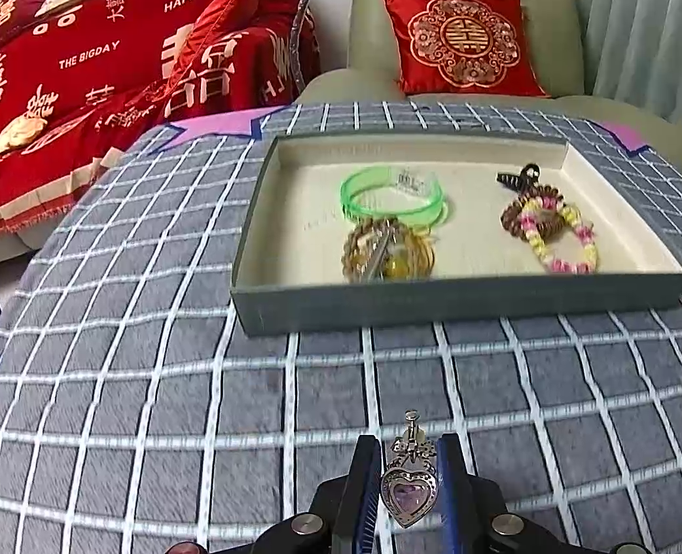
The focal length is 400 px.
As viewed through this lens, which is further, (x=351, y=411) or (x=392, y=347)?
(x=392, y=347)

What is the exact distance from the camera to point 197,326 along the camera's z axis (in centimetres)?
22.6

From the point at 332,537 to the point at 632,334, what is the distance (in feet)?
0.73

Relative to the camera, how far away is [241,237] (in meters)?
0.23

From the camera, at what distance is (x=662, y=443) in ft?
0.47

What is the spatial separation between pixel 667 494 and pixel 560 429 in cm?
6.8

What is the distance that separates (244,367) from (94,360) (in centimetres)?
10.4

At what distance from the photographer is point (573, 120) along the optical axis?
51.4 cm

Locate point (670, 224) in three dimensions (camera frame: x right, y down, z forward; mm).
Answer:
(321, -69, 303)

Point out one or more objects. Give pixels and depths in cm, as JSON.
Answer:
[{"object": "heart earring", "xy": [409, 493], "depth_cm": 10.9}, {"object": "checked tabletop", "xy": [144, 420], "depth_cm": 18.0}]

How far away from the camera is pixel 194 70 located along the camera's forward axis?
811 millimetres

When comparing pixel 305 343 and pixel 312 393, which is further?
pixel 305 343

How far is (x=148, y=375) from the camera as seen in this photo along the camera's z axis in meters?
0.20

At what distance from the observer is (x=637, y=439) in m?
0.15

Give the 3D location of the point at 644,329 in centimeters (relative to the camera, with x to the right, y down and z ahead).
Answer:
(18.9, 2.7, 20.0)

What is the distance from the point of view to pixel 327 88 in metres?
0.78

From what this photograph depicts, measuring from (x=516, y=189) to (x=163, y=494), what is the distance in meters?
0.33
